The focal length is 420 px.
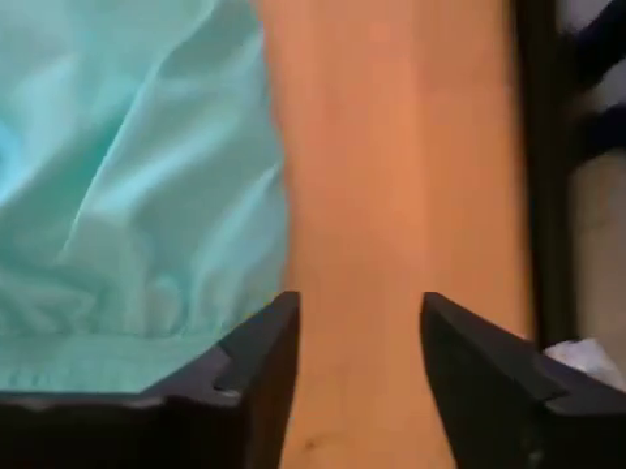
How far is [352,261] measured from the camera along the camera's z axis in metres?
0.210

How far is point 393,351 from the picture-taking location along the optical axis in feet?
0.697

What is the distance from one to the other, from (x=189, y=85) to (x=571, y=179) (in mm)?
196

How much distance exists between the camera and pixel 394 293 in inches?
8.35

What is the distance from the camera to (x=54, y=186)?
0.616 feet

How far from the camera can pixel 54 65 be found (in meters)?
0.192

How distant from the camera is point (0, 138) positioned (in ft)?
0.619

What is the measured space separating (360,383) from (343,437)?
28 millimetres

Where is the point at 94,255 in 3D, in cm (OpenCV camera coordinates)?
(-10.0, 1.0, 19.1)

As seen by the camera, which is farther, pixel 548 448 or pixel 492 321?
pixel 492 321

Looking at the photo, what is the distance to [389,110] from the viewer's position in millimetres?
210

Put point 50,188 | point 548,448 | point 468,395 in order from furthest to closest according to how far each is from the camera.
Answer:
point 50,188, point 468,395, point 548,448

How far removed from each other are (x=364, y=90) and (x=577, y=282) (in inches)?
5.80

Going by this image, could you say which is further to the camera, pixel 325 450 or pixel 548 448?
pixel 325 450

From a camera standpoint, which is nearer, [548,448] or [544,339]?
[548,448]

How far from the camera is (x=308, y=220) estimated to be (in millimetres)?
207

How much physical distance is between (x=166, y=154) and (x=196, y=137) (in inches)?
0.63

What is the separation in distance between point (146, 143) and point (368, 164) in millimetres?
105

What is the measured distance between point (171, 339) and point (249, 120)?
11.5 cm

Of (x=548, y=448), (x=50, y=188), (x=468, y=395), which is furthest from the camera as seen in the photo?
(x=50, y=188)

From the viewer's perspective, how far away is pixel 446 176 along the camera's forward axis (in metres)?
0.213

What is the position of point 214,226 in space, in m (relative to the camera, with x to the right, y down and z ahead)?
(-0.047, -0.004, 0.202)

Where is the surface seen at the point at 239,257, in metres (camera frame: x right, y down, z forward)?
(-0.035, 0.011, 0.202)
